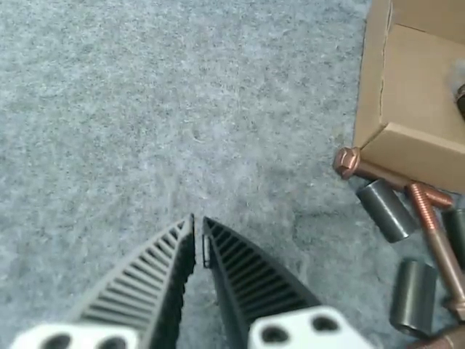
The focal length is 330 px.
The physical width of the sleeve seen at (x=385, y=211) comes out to 2 centimetres.
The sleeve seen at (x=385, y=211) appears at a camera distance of 18 centimetres.
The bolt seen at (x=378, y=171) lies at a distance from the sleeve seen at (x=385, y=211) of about 3 centimetres.
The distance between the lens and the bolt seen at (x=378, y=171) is 20 centimetres.
